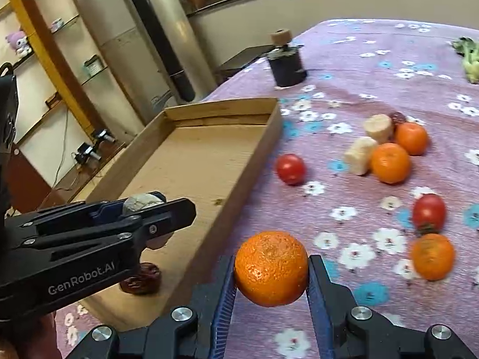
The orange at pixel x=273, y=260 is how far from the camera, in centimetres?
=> Roughly 10.4 cm.
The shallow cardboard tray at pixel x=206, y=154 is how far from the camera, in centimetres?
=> Roughly 34.4 cm.
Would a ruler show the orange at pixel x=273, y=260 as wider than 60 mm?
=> nope
